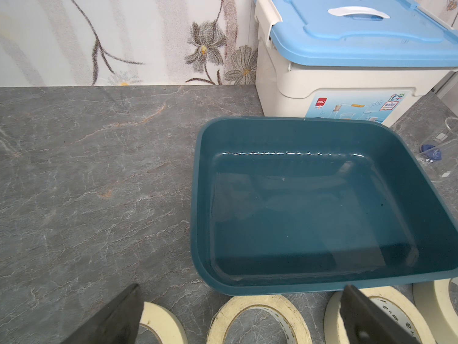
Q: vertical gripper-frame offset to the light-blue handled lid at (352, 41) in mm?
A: 122 up
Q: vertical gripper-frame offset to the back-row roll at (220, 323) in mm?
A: 138 down
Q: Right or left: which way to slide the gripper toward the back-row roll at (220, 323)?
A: left
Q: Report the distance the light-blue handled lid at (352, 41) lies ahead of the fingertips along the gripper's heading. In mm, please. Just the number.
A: 273
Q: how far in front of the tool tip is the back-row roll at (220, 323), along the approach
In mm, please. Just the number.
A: 68
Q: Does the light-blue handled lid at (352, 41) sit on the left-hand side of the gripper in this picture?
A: no
